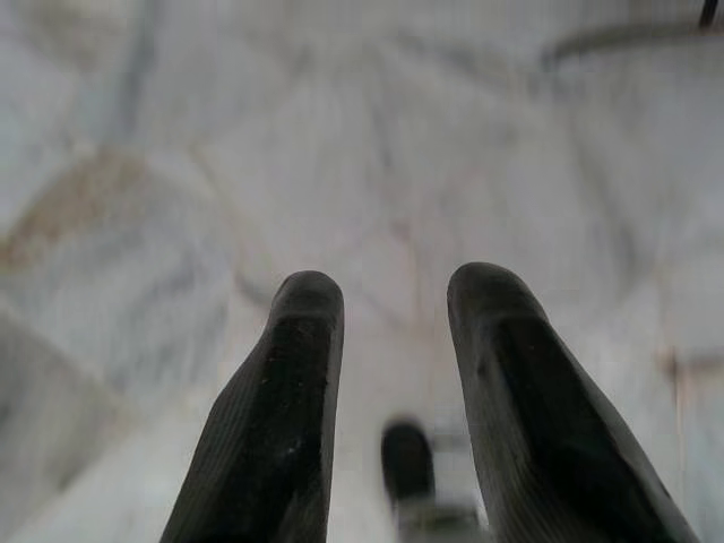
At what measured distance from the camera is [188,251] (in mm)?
747

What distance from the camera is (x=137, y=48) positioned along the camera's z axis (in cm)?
85.8

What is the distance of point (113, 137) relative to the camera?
0.818 m

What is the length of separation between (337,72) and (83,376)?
26.17 inches

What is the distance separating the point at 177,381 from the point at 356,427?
0.277m

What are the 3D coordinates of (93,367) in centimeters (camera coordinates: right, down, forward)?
(-41.3, 14.9, 69.0)

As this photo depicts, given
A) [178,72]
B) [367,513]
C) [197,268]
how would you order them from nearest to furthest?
[367,513] < [197,268] < [178,72]

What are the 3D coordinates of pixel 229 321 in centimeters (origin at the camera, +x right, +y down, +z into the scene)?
(-21.0, 8.2, 70.7)

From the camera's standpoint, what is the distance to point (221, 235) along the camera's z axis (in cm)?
75.6

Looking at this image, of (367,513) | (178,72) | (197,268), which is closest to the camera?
(367,513)

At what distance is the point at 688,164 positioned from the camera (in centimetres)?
81.6

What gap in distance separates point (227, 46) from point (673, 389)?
3.142 feet

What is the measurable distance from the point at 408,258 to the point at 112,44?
695 mm

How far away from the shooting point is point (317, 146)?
80.7cm

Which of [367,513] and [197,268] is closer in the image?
[367,513]

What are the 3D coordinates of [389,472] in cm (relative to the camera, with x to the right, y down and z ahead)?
(3.5, 28.5, 63.7)

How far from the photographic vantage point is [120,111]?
829mm

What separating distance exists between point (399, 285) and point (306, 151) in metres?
0.295

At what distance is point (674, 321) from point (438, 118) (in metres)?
0.515

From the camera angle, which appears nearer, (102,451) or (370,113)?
(102,451)

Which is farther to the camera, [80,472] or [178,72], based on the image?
[178,72]

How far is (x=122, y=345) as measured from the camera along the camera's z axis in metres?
0.699

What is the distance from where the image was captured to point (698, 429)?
2.197 ft
